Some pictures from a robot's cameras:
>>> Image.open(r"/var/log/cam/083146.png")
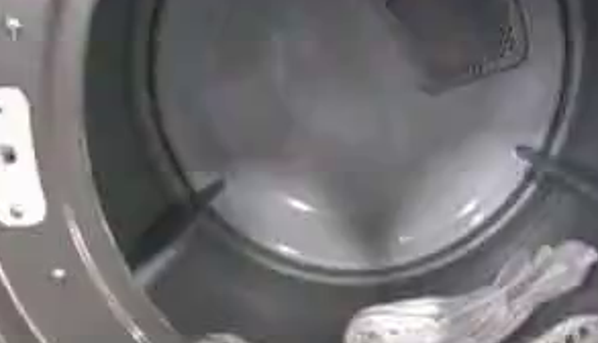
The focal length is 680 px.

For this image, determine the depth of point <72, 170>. roughly 232 millimetres
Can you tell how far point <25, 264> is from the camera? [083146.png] roughly 235 millimetres
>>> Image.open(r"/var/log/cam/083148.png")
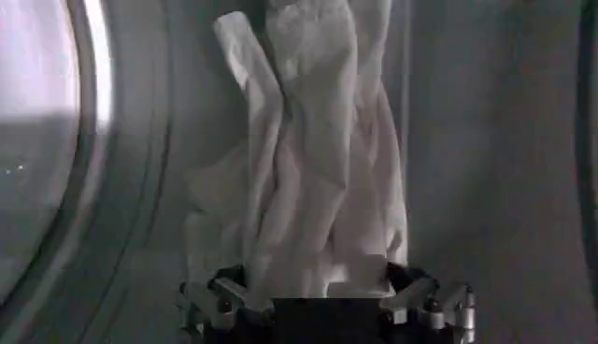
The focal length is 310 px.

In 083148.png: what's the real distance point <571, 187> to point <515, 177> roughly 44 millimetres
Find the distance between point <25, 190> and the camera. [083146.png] roughly 232 millimetres
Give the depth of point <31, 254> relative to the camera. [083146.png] roughly 235 millimetres
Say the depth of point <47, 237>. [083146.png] roughly 235 millimetres
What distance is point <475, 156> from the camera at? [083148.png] roughly 263 millimetres
